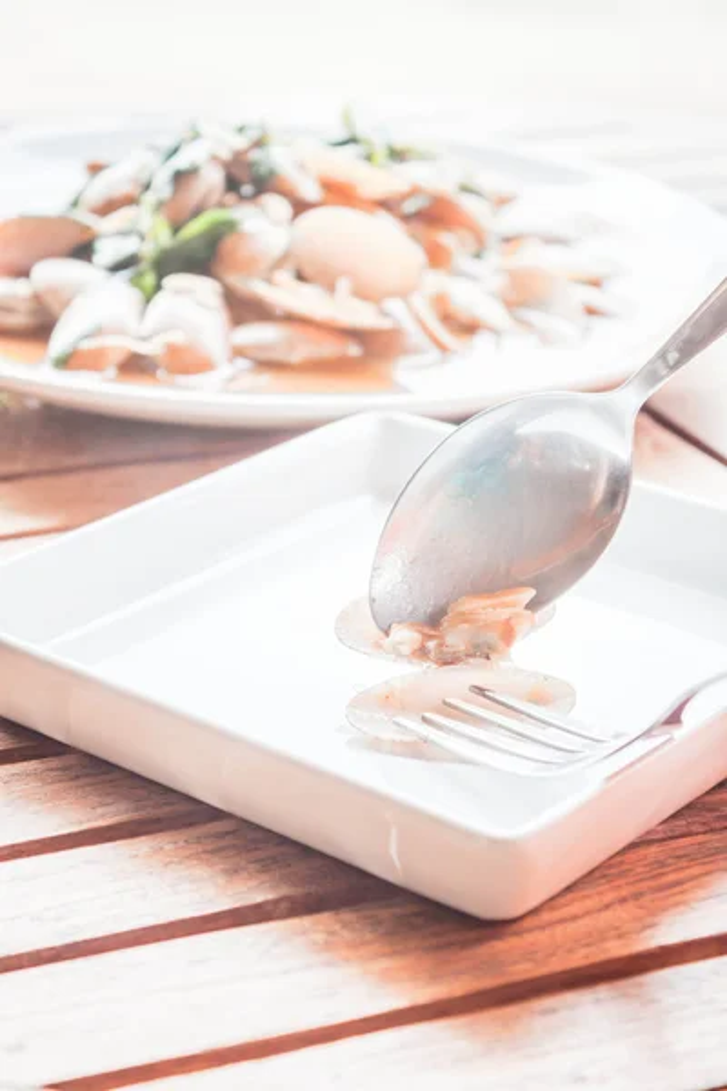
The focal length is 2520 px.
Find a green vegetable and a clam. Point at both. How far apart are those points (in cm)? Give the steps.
Green vegetable: pixel (195, 242), depth ≈ 75.9 cm
Clam: pixel (444, 686), depth ≈ 50.4 cm
Difference across the image ≈ 13.7 cm
Depth difference = 75.9 - 50.4 = 25.5 cm
Distance = √(difference across the image² + depth difference²) = √(13.7² + 25.5²) = 28.9 cm
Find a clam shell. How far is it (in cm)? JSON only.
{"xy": [309, 302], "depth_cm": 73.4}
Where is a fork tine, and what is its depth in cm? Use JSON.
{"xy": [482, 739], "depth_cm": 48.1}
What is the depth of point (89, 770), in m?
0.504
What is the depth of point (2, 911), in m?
0.461
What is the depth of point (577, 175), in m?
0.916
